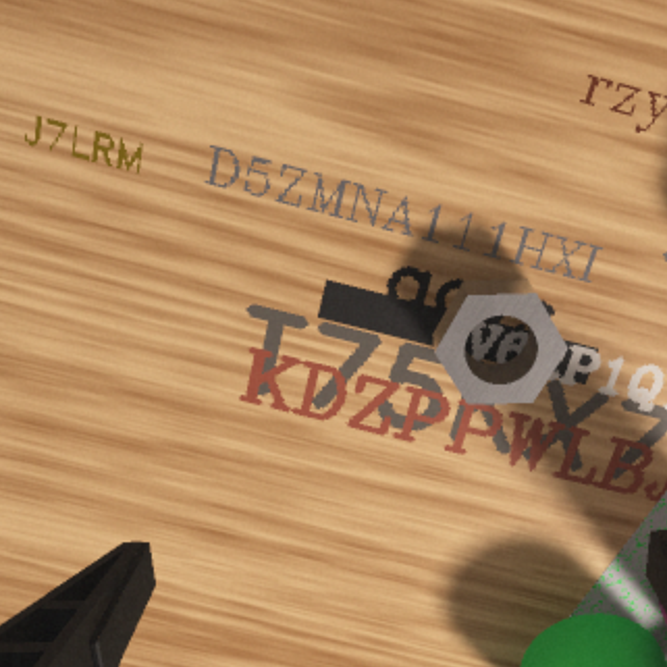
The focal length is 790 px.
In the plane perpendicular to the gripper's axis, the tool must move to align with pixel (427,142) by 1 centimetre to the right and 5 centimetres up.
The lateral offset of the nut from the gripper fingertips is 3 centimetres to the right.
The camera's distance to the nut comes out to 23 centimetres.
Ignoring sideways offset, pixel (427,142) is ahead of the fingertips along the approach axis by 13 centimetres.
